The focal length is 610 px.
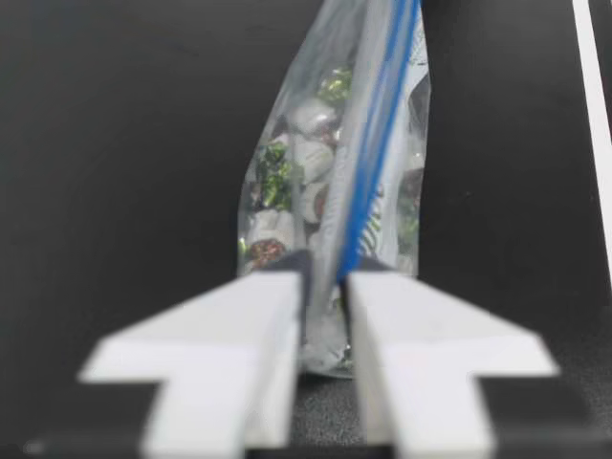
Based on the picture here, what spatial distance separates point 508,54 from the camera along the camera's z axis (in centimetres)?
39.5

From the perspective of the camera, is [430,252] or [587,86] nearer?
[430,252]

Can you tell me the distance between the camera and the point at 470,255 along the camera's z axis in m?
0.30

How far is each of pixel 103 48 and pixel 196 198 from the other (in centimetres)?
12.9

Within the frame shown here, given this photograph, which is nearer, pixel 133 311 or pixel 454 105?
pixel 133 311

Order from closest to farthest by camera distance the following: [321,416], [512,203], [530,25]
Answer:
[321,416] → [512,203] → [530,25]

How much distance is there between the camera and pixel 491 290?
29.4 centimetres

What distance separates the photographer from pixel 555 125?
1.188ft

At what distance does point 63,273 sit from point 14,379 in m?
0.05

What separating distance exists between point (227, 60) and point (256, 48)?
0.02m

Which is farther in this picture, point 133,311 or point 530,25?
point 530,25

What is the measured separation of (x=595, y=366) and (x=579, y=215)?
8.6 centimetres

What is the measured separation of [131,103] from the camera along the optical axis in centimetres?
34.4

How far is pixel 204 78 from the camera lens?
359mm

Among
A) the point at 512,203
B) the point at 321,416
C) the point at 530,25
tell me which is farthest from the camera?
the point at 530,25

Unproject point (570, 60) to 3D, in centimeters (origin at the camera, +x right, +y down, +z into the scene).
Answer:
(16.0, -10.8, 39.8)

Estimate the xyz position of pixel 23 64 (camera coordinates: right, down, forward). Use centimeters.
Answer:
(-17.6, -9.4, 35.5)

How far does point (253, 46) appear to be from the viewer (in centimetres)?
37.8

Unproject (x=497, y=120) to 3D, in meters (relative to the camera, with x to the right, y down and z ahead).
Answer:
(0.102, -0.062, 0.360)

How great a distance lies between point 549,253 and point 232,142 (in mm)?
176

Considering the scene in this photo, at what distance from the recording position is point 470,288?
0.963 feet

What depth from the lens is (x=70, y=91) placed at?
0.35 m

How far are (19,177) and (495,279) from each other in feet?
0.80
